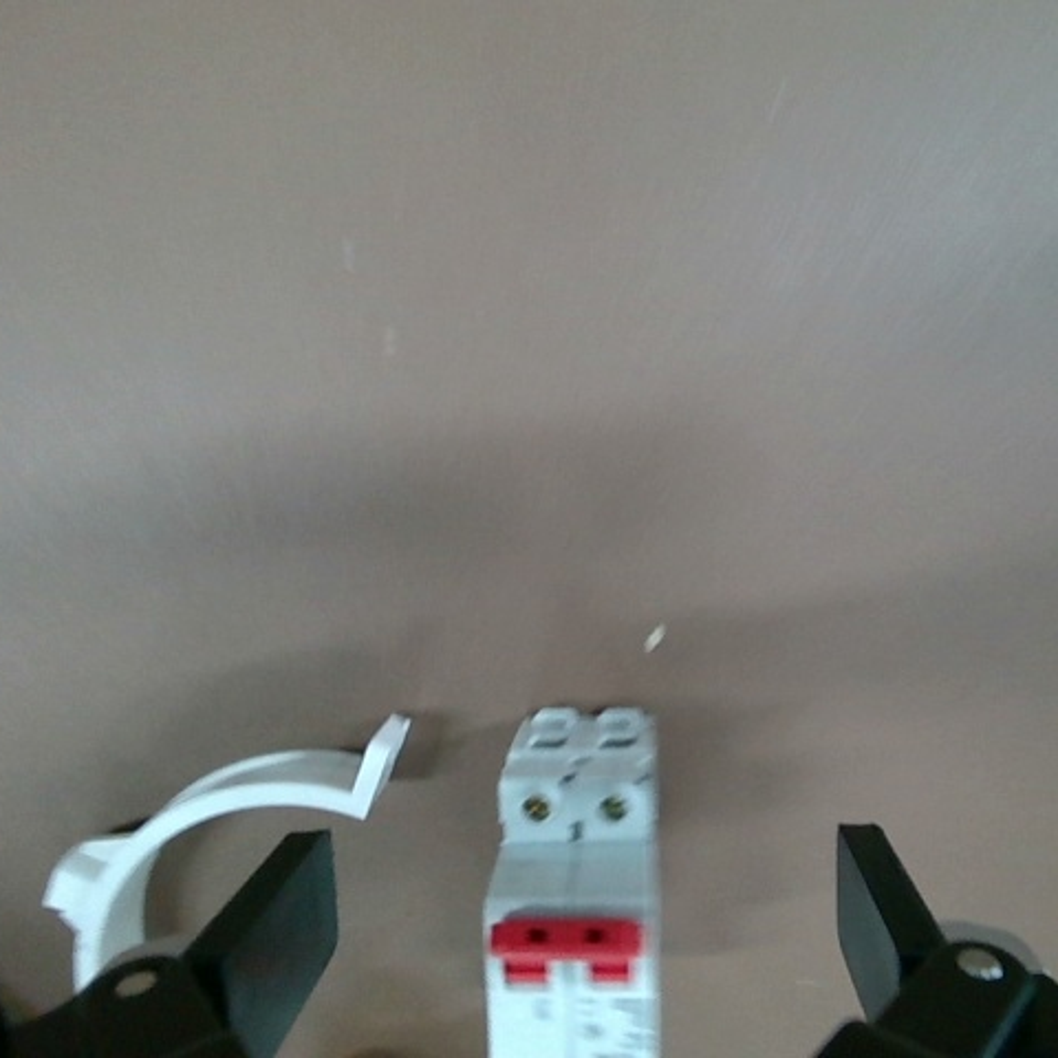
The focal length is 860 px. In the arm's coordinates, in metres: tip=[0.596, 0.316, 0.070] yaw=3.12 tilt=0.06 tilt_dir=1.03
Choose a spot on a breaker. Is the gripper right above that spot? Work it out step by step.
Breaker: pixel (576, 882)
Spot straight below the gripper: (598, 764)
Gap right in the picture ≈ -0.004 m
Gap up in the picture ≈ -0.017 m
Picture right, in the arm's axes = (cos(yaw), sin(yaw)) = (cos(3.12), sin(3.12)) = (-1.000, 0.022)
Picture up, in the arm's axes = (-sin(yaw), cos(yaw)) = (-0.022, -1.000)
Move = gap right × picture right + gap up × picture up = -0.004 × (-1.000, 0.022) + (-0.017) × (-0.022, -1.000) = (0.004, 0.017) m
New position = tip + move = (0.596, 0.316) + (0.004, 0.017) = (0.600, 0.333) m
Distance to move = √(0.004² + 0.017²) = 0.017 m
Lined up (within 0.02 m)? 0.017 < 0.02, so yes
